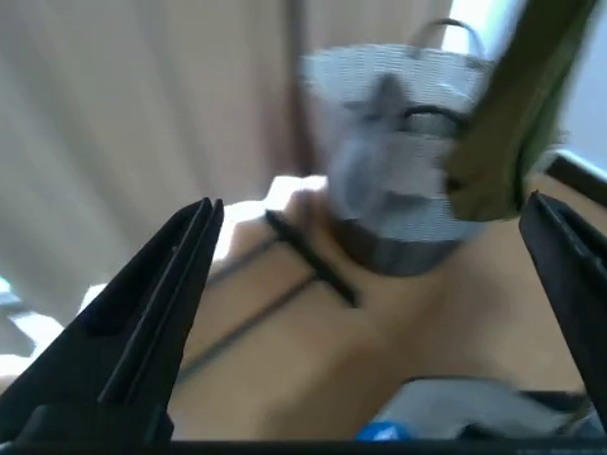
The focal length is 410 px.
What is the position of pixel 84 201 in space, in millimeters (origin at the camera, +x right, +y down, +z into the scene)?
(-391, -47, 771)

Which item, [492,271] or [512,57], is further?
[492,271]

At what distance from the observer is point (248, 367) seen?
90.9cm

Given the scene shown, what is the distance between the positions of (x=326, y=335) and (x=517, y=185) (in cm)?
64.8

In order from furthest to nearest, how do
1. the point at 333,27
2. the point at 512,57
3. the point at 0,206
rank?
the point at 333,27
the point at 0,206
the point at 512,57

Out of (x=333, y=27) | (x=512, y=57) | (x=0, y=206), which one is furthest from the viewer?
(x=333, y=27)

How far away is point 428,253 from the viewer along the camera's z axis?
941 millimetres

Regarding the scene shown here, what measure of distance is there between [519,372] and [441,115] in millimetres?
618

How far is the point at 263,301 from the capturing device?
1002 millimetres

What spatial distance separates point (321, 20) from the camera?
893 millimetres

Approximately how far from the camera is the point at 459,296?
1.00 meters

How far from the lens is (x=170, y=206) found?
0.92 meters

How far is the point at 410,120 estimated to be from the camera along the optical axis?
649 mm

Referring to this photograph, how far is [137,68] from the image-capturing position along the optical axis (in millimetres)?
686

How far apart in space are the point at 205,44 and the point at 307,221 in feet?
1.72

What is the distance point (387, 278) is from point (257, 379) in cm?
39.5

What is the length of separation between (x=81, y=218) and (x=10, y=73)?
0.28 meters

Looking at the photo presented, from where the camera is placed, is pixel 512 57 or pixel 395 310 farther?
pixel 395 310

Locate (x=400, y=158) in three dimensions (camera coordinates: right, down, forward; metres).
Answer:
(0.168, -0.121, 0.698)

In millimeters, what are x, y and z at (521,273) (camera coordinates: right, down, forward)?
(577, 121, 1035)

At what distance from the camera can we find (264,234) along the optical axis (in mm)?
1115

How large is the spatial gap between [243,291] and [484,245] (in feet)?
2.15

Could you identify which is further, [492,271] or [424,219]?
[492,271]
